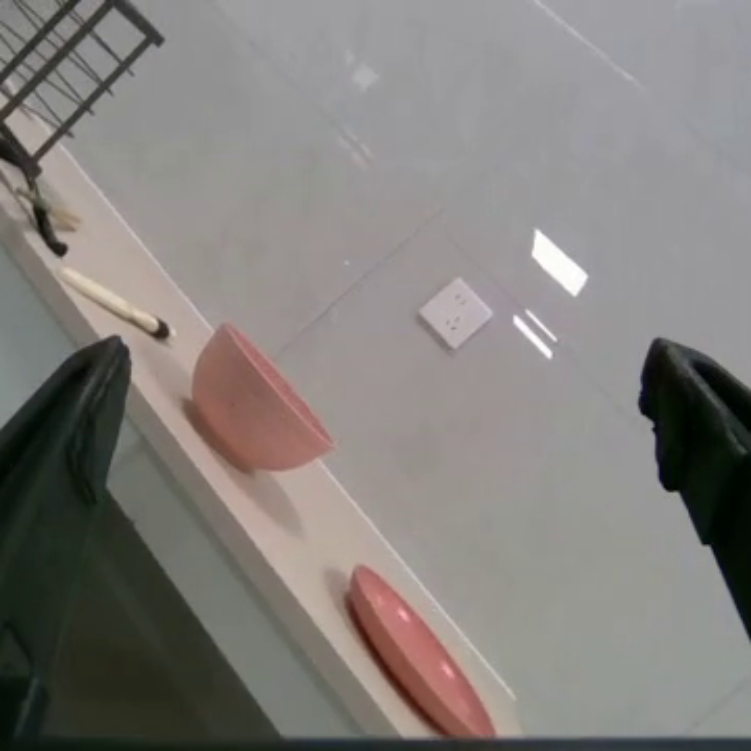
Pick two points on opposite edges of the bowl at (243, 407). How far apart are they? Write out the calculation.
True size ≈ 12.8 cm
Edges: (198, 353), (295, 468)
Size in the image = √((295 - 198)² + (468 - 353)²) = 150 px
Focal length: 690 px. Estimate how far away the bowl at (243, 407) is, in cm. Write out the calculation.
Distance from the camera = focal length × true size / size in the image = 690 × 12.8 / 150 = 58.9 cm
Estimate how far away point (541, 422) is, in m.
1.03
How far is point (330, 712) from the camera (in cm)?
43.3
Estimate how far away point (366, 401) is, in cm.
110.3
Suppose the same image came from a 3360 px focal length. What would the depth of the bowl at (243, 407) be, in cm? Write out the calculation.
Distance from the camera = focal length × true size / size in the image = 3360 × 12.8 / 150 = 286.7 cm
